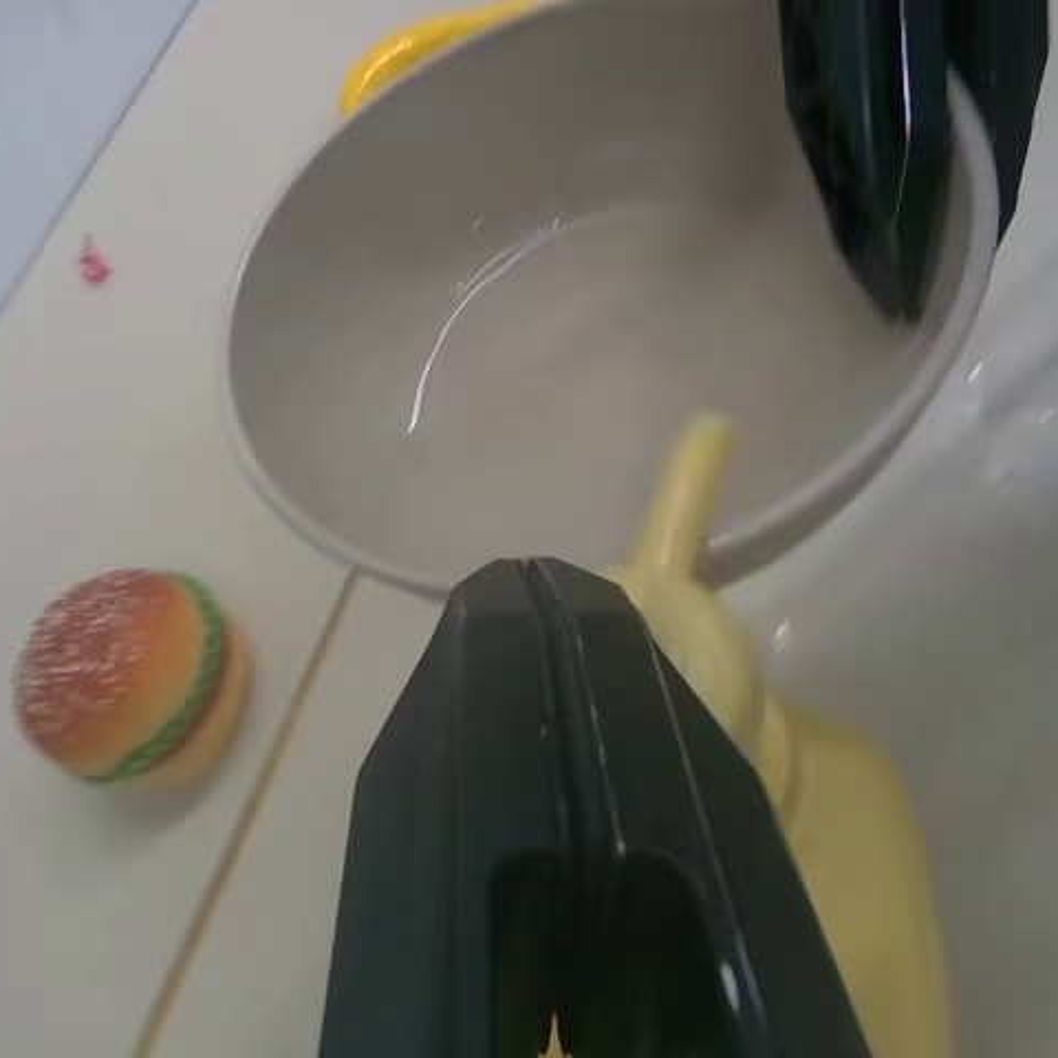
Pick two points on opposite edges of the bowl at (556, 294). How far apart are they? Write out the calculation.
Real size: about 13.2 cm
Edge pixels: (233, 309), (986, 275)
Size in pixels = sqrt((986 - 233)^2 + (309 - 275)^2) = 754 px
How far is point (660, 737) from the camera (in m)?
0.06
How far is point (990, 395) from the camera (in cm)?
31.1
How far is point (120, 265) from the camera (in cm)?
55.6
